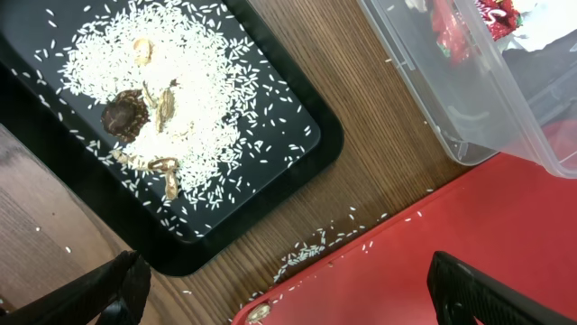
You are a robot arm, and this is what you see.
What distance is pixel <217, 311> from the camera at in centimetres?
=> 29.1
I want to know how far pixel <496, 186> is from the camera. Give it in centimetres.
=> 28.8
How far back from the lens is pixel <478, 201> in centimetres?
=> 28.9
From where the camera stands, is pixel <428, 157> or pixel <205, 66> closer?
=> pixel <205, 66>
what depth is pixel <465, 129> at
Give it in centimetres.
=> 25.6
